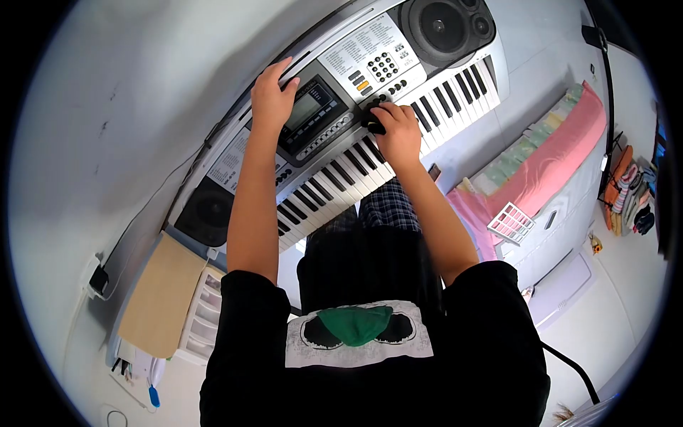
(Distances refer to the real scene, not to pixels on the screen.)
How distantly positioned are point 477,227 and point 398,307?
114.7 cm

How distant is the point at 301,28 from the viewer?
62.1cm

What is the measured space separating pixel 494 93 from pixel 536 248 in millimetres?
1550

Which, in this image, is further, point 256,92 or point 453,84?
point 453,84

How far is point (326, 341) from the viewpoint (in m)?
0.204

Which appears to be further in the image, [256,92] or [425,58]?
[425,58]

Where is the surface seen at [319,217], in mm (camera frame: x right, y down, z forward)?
(-59, 32, 591)

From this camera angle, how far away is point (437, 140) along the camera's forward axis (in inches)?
18.80

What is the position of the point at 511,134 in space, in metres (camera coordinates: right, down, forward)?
(1.176, -0.493, 1.105)

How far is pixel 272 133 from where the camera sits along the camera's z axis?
293 millimetres

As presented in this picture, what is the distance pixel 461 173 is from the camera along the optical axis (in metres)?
1.254

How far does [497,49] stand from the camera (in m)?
0.298

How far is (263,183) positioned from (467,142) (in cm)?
130.0

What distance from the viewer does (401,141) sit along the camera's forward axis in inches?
13.26

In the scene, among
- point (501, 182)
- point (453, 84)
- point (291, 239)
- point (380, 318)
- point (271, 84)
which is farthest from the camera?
point (501, 182)

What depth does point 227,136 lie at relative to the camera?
14.69 inches

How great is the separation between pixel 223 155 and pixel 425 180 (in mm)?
391

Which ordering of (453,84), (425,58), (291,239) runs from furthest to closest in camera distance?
1. (291,239)
2. (453,84)
3. (425,58)

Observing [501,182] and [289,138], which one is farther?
[501,182]

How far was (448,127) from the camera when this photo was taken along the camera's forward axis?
0.457 meters

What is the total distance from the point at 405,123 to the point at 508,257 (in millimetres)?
1414

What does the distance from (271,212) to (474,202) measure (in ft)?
3.809

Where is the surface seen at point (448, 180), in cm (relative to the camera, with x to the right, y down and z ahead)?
(69.7, -16.7, 128.7)
